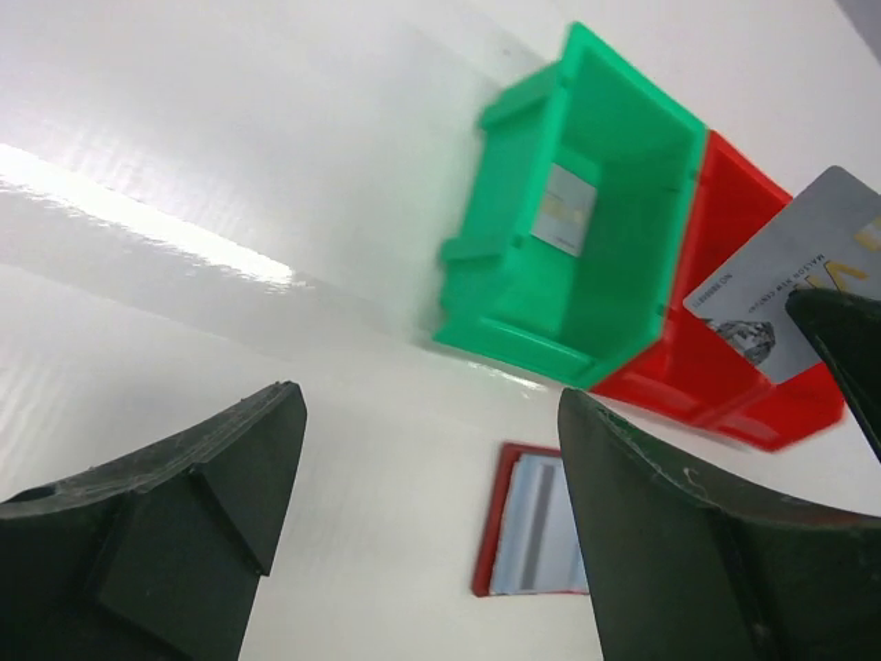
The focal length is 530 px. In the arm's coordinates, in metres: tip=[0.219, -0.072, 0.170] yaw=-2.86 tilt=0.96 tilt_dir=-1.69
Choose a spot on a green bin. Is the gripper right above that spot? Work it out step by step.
Green bin: at (558, 309)
Spot straight below the gripper: (287, 358)
Gap right in the picture ≈ 0.191 m
Gap up in the picture ≈ 0.032 m
Picture right, in the arm's axes = (cos(yaw), sin(yaw)) = (cos(-2.86), sin(-2.86)) = (-0.961, -0.278)
Picture up, in the arm's axes = (-sin(yaw), cos(yaw)) = (0.278, -0.961)
Move = gap right · picture right + gap up · picture up = 0.191 · (-0.961, -0.278) + 0.032 · (0.278, -0.961) = (-0.175, -0.084) m
Goal = tip + move = (0.219, -0.072) + (-0.175, -0.084) = (0.044, -0.156) m
Distance to move = √((-0.175)² + (-0.084)²) = 0.194 m
Lined up (within 0.02 m)? 0.194 ≥ 0.02, so no
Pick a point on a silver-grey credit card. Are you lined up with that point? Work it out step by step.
Silver-grey credit card: at (821, 241)
Spot straight below the gripper: (287, 358)
Gap right in the picture ≈ 0.140 m
Gap up in the picture ≈ 0.052 m
Picture right, in the arm's axes = (cos(yaw), sin(yaw)) = (cos(-2.86), sin(-2.86)) = (-0.961, -0.278)
Picture up, in the arm's axes = (-sin(yaw), cos(yaw)) = (0.278, -0.961)
Move = gap right · picture right + gap up · picture up = 0.140 · (-0.961, -0.278) + 0.052 · (0.278, -0.961) = (-0.120, -0.089) m
Goal = tip + move = (0.219, -0.072) + (-0.120, -0.089) = (0.099, -0.161) m
Distance to move = √((-0.120)² + (-0.089)²) = 0.149 m
Lined up (within 0.02 m)? 0.149 ≥ 0.02, so no
